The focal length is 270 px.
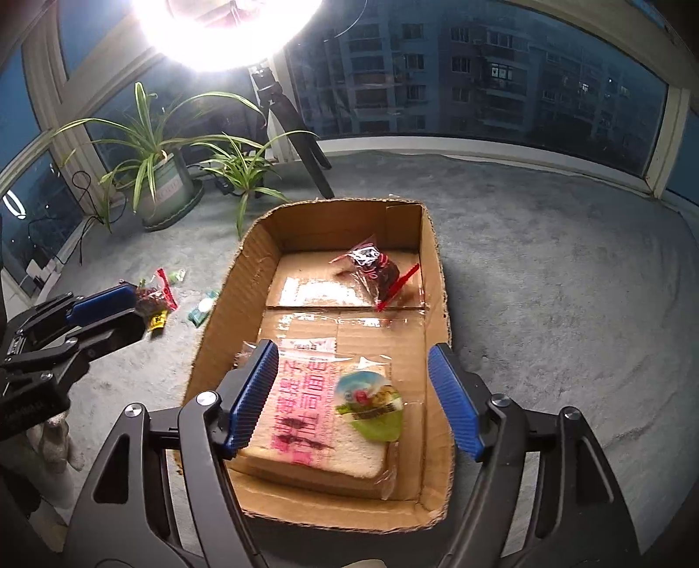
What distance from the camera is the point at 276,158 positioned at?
0.47 metres

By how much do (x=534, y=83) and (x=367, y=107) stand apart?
320mm

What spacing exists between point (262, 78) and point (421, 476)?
43.8cm

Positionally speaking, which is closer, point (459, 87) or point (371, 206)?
point (371, 206)

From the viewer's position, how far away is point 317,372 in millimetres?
168

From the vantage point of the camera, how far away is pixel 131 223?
0.46 metres

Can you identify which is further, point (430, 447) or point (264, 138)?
point (264, 138)

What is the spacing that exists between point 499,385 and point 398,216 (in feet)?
0.60

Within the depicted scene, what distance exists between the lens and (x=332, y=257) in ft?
0.96

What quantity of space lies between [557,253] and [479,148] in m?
0.26

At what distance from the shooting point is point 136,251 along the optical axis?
0.39 metres

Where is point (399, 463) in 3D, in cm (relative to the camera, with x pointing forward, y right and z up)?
(15.8, 3.5, -13.5)

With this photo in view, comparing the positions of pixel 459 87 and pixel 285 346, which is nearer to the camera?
pixel 285 346

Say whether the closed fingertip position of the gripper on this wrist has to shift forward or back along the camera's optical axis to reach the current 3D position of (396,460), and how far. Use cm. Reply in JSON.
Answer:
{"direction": "forward", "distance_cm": 2.1}

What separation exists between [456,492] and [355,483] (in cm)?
8.0

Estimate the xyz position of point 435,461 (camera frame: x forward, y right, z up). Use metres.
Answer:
(0.132, 0.053, -0.114)

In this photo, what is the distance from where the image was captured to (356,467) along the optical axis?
0.14m

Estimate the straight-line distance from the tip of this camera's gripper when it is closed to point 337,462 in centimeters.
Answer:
7.9

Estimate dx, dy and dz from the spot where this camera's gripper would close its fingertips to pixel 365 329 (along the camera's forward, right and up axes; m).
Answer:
(0.106, 0.012, -0.010)

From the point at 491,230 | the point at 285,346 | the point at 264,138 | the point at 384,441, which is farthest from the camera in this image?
the point at 264,138

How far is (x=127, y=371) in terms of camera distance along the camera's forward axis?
23.1 cm

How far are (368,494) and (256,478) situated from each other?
86 mm

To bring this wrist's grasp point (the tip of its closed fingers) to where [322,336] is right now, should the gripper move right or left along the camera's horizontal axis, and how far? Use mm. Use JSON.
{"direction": "left", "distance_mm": 27}

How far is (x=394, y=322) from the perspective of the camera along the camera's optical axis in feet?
0.77

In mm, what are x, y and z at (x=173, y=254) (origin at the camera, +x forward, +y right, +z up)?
(353, -276, 34)

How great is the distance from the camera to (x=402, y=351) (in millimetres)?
217

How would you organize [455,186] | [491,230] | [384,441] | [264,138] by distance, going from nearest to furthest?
[384,441]
[491,230]
[264,138]
[455,186]
